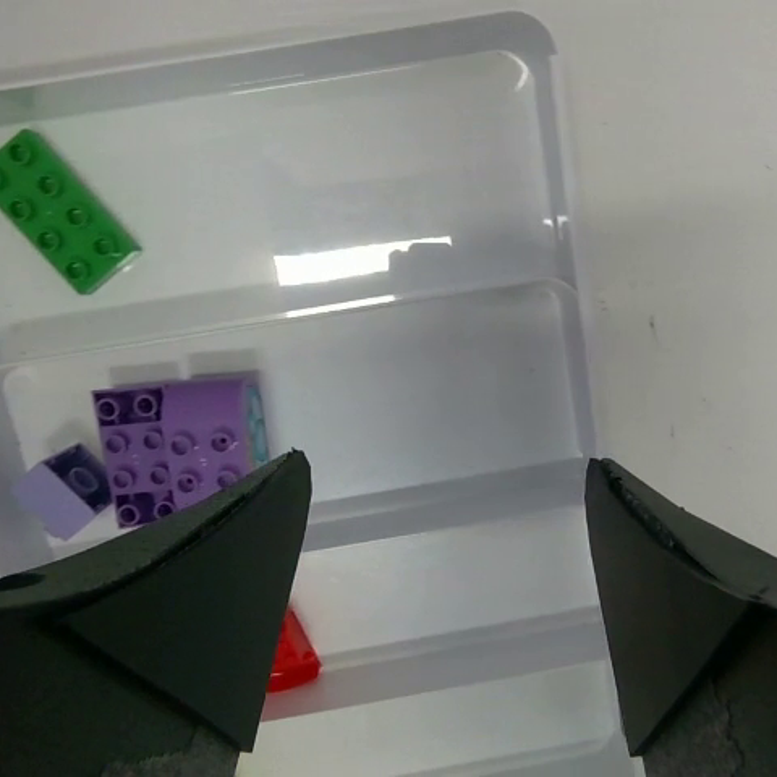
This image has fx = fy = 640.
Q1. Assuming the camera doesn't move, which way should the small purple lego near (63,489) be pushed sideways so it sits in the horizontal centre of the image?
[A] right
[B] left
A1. A

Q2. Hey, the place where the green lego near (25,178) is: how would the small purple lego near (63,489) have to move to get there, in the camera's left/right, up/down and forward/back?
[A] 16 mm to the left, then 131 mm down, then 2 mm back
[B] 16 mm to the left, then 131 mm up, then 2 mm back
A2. B

